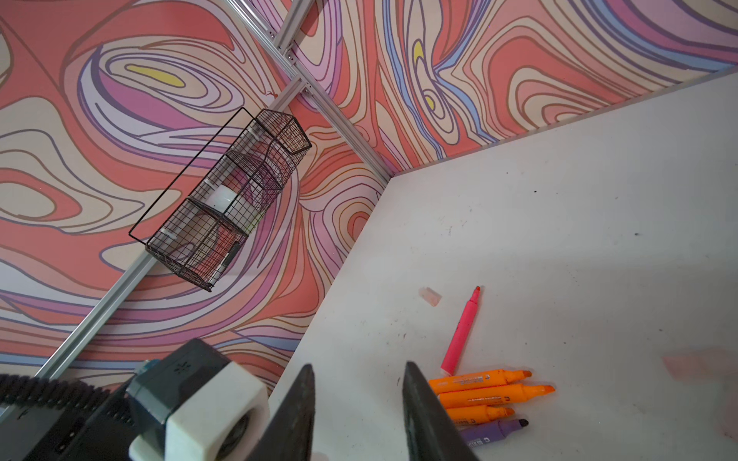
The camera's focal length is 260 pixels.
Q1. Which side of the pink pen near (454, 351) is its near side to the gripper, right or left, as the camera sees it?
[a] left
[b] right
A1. a

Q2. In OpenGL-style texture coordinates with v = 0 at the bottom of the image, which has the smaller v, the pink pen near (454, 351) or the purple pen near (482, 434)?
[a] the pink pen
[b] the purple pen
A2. b

